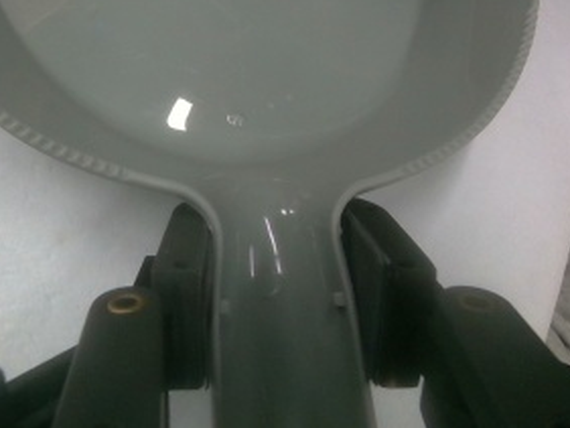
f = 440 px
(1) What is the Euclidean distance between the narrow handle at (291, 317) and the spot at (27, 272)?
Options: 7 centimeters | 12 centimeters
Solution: 7 centimeters
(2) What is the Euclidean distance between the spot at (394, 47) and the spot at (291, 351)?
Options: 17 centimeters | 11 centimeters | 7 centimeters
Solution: 11 centimeters
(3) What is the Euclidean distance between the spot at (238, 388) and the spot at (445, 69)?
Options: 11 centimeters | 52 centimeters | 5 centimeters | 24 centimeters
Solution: 11 centimeters
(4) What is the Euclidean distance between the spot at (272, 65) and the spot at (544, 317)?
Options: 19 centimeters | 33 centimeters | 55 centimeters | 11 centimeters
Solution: 11 centimeters
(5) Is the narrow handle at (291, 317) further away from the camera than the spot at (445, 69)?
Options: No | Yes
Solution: No
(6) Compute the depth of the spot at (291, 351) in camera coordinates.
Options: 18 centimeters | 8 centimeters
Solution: 8 centimeters
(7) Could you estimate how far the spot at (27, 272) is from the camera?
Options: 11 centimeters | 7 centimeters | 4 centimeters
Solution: 11 centimeters
